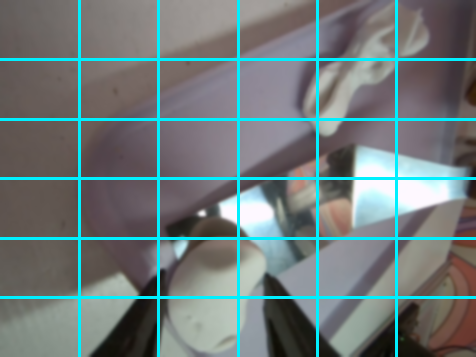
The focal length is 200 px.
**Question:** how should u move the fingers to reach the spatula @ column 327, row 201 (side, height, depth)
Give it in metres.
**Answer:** 0.079 right, 0.012 up, 0.052 forward

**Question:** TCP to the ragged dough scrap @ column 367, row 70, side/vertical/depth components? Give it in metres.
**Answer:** 0.098 right, 0.087 up, 0.078 forward

